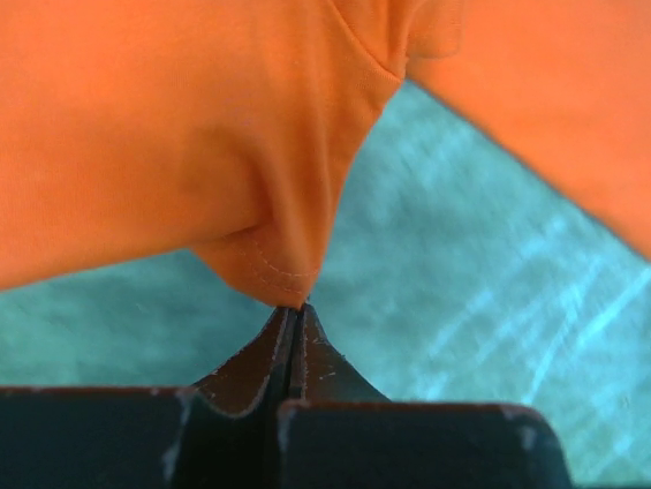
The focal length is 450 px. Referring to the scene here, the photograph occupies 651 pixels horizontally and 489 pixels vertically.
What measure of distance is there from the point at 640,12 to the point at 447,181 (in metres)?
0.09

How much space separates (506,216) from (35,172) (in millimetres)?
169

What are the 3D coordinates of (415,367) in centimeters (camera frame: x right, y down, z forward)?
(4.1, 5.6, 20.4)

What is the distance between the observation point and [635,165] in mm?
202

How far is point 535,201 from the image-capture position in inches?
7.58

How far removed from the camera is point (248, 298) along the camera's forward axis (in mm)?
159

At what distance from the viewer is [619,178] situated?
0.20 meters

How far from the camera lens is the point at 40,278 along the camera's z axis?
0.420 feet

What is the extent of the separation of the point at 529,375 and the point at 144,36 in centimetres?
23.4

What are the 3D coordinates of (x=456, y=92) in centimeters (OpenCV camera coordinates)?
(4.5, -5.2, 15.7)

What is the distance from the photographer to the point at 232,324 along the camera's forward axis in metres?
0.16

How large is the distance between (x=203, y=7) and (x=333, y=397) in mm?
102

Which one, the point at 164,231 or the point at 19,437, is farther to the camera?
the point at 164,231

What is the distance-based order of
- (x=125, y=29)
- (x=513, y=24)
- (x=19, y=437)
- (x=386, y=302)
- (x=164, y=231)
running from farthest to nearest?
(x=386, y=302)
(x=513, y=24)
(x=164, y=231)
(x=125, y=29)
(x=19, y=437)

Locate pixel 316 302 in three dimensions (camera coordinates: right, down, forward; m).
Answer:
(-0.004, 0.022, 0.171)

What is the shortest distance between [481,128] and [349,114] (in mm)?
56

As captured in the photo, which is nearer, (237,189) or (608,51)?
(237,189)

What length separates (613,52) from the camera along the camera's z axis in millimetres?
174

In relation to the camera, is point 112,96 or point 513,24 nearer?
point 112,96

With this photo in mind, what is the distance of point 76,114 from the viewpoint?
11.7 centimetres

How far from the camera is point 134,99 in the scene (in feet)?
0.40

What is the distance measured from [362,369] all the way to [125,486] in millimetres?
171

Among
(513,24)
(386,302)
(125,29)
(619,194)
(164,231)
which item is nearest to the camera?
(125,29)
